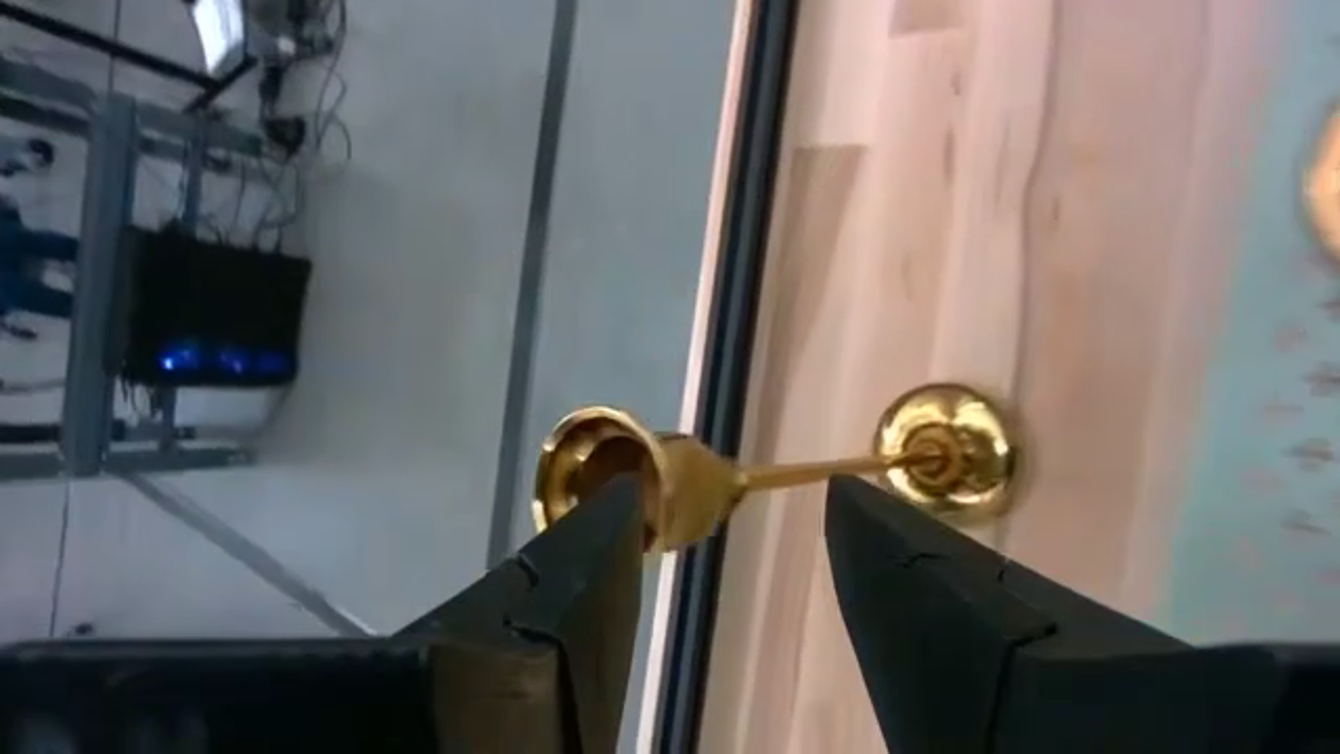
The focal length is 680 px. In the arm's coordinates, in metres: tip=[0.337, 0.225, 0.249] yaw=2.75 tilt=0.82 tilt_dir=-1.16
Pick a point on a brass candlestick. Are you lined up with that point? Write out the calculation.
Brass candlestick: at (943, 459)
Going straight down, the gripper lands at: (1033, 507)
Error right in the picture ≈ -0.033 m
Error up in the picture ≈ 0.021 m
Picture right, in the arm's axes = (cos(yaw), sin(yaw)) = (cos(2.75), sin(2.75)) = (-0.924, 0.382)
Picture up, in the arm's axes = (-sin(yaw), cos(yaw)) = (-0.382, -0.924)
Move = error right × picture right + error up × picture up = -0.033 × (-0.924, 0.382) + 0.021 × (-0.382, -0.924) = (0.022, -0.032) m
Target = tip + move = (0.337, 0.225) + (0.022, -0.032) = (0.359, 0.193) m
Length of the move = √(0.022² + (-0.032)²) = 0.039 m
Lined up (within 0.02 m)? 0.039 ≥ 0.02, so no
